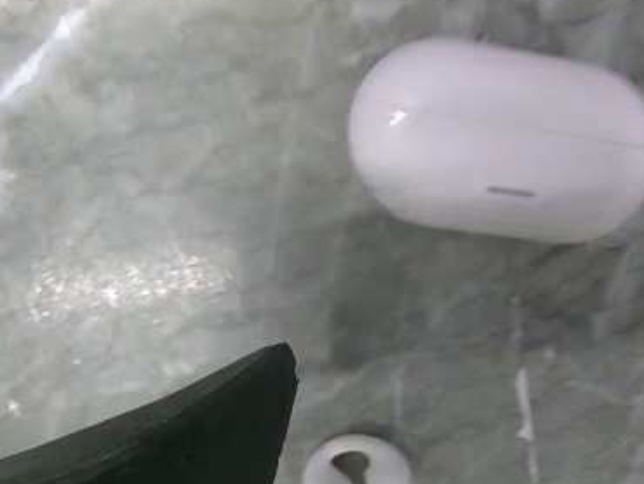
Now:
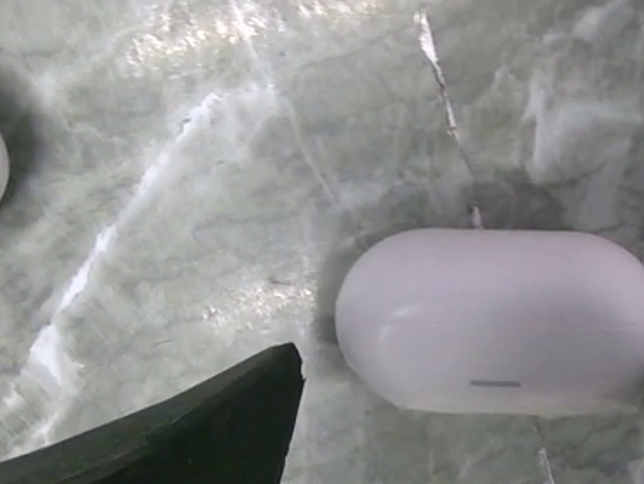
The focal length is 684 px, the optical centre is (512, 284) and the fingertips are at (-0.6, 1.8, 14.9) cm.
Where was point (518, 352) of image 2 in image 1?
[539, 157]
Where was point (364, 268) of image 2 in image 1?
[386, 71]
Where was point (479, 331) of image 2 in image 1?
[503, 137]
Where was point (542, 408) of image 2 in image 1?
[539, 231]
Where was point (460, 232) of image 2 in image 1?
[487, 46]
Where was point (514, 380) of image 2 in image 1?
[528, 189]
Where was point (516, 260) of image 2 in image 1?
[538, 75]
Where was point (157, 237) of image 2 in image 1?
[136, 28]
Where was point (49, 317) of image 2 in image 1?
out of view
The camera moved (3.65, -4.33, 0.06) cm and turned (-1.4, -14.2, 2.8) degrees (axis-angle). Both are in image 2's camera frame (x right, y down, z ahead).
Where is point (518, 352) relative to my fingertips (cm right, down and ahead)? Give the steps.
In image 1: (539, 157)
Lens distortion: small
Without the rotation = (539, 157) rotated by (1.4, 14.2, -2.8) degrees = (708, 128)
Shift in y = 128 - 352 = -224 px
Pixels from centre = 128 - 284 = -156 px
Depth = (focal length × move down - pixels from centre × move ahead) / shift = (684 × (-4.33) - (-156) × 0.06) / (-224) = (-2961.72 - (-9.36)) / (-224) = -2952.36 / (-224) = 13.2 cm
Right of the camera = (x - centre x) × depth / focal length = (518 - 512) × 13.2 / 684 = 0.1 cm
Down from the camera = (y - centre y) × depth / focal length = (352 - 284) × 13.2 / 684 = 1.3 cm
From the fingertips = (right, down, depth) - fingertips = (0.1, 1.3, 13.2) - (-0.6, 1.8, 14.9) = (0.7, -0.5, -1.7) cm
Would closing now pinch that exact spot? maybe
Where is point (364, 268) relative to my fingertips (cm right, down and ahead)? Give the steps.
In image 1: (386, 71)
Lens distortion: small
Without the rotation = (386, 71) rotated by (1.4, 14.2, -2.8) degrees = (546, 58)
Shift in y = 58 - 268 = -210 px
Pixels from centre = 58 - 284 = -226 px
Depth = (focal length × move down - pixels from centre × move ahead) / shift = (684 × (-4.33) - (-226) × 0.06) / (-210) = (-2961.72 - (-13.56)) / (-210) = -2948.16 / (-210) = 14.0 cm
Right of the camera = (x - centre x) × depth / focal length = (364 - 512) × 14.0 / 684 = -3.0 cm
Down from the camera = (y - centre y) × depth / focal length = (268 - 284) × 14.0 / 684 = -0.3 cm
From the fingertips = (right, down, depth) - fingertips = (-3.0, -0.3, 14.0) - (-0.6, 1.8, 14.9) = (-2.4, -2.1, -0.9) cm
Would closing now pinch that exact spot? no
